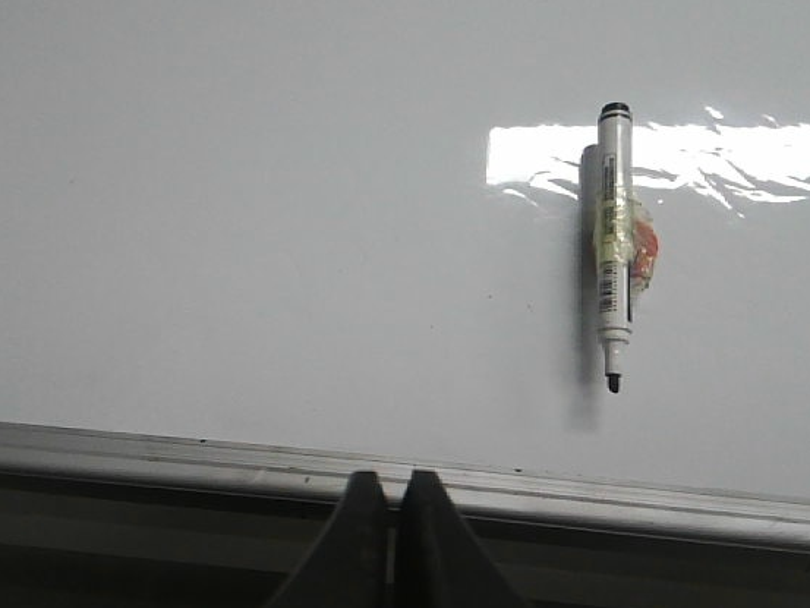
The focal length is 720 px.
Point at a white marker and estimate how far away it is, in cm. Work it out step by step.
Pixel: (615, 123)
Endpoints: (614, 103), (614, 391)
Size in pixels = 391 - 103 = 288 px
Actual size ≈ 13.5 cm
Distance = focal length × actual size / size in pixels = 720 × 13.5 / 288 = 33.8 cm
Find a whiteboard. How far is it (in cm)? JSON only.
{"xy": [276, 221], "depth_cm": 34.7}
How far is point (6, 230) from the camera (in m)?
0.345
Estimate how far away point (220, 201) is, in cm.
35.0
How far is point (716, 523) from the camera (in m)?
0.302
